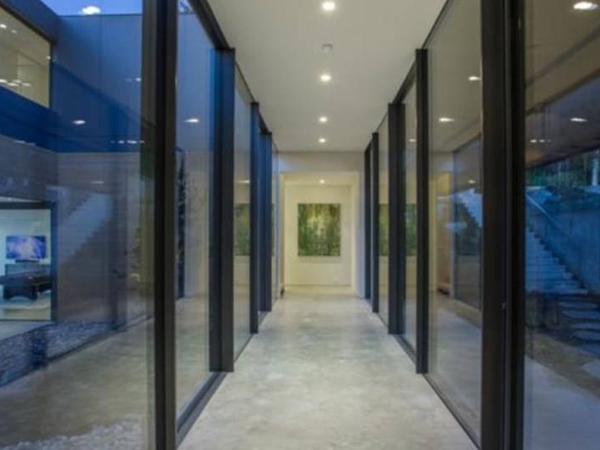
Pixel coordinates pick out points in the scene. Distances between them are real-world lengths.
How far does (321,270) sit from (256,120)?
341 inches

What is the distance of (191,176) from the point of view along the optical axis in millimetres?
4211

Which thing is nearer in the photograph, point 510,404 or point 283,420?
point 510,404

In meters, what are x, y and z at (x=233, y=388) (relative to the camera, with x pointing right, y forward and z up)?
(-0.64, 4.79, -1.60)

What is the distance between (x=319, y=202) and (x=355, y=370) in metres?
10.5

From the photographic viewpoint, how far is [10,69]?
149 centimetres

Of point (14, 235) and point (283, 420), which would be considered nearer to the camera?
point (14, 235)

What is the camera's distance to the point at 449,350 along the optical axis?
14.7 ft

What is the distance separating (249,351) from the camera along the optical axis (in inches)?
250

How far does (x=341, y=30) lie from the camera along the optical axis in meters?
4.81

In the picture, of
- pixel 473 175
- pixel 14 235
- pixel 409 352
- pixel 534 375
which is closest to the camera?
pixel 14 235

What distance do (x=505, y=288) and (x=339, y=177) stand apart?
10073mm

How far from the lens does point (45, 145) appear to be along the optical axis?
5.60ft

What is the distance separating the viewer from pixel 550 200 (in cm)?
253

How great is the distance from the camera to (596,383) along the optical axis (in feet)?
7.12

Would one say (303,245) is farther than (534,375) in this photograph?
Yes

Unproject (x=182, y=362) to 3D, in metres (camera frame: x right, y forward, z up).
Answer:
(-0.96, 4.01, -1.12)

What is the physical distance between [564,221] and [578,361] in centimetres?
67

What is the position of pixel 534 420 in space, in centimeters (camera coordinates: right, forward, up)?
(138, 283, -115)

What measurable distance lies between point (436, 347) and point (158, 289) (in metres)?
3.03

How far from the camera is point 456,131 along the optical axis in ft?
13.8

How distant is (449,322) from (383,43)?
289 cm

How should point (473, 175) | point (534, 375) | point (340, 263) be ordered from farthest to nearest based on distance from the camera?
point (340, 263)
point (473, 175)
point (534, 375)
